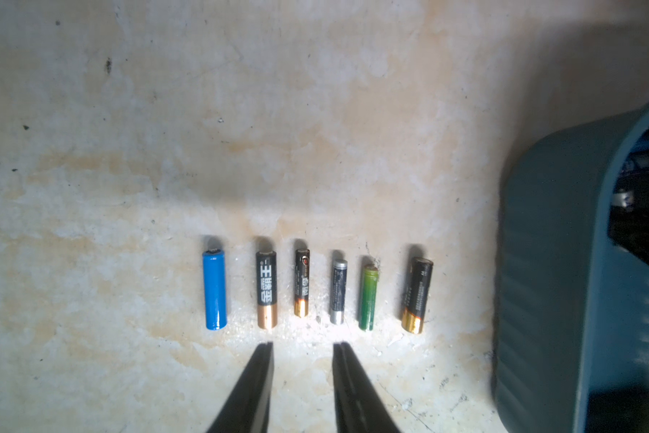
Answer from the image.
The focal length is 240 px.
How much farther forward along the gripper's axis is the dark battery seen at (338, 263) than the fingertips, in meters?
Around 0.071 meters forward.

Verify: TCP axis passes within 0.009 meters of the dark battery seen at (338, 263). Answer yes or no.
No.

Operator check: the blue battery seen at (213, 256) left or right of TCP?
I'm going with left.

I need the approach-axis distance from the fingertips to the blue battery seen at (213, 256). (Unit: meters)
Roughly 0.064 meters.

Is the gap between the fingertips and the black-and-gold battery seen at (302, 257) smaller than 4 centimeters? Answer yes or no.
No.

